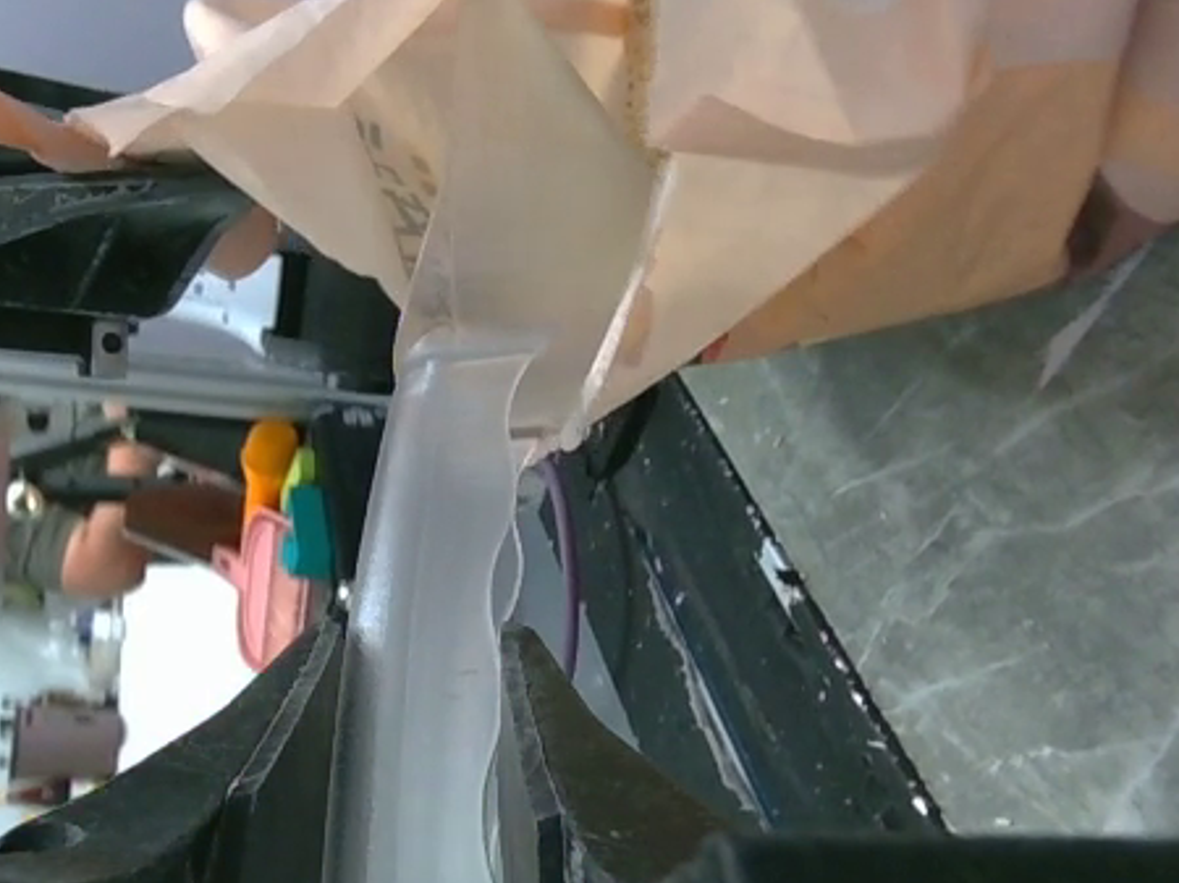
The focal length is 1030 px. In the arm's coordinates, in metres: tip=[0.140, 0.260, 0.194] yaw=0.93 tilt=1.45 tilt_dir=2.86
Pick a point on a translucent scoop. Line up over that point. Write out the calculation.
Translucent scoop: at (428, 653)
Where the gripper would land: right of the image
Gap right in the image ≈ 0.007 m (measured parallel to the ground, though from here the point appears left of the landing spot)
Gap up in the image ≈ -0.002 m
Image right, in the arm's axes = (cos(yaw), sin(yaw)) = (cos(0.93), sin(0.93)) = (0.598, 0.802)
Image up, in the arm's axes = (-sin(yaw), cos(yaw)) = (-0.802, 0.598)
Move = gap right × image right + gap up × image up = 0.007 × (0.598, 0.802) + (-0.002) × (-0.802, 0.598) = (0.006, 0.004) m
Target = tip + move = (0.140, 0.260) + (0.006, 0.004) = (0.146, 0.264) m
Distance to move = √(0.006² + 0.004²) = 0.007 m
Lined up before the move (within 0.02 m)? 0.007 < 0.02, so yes
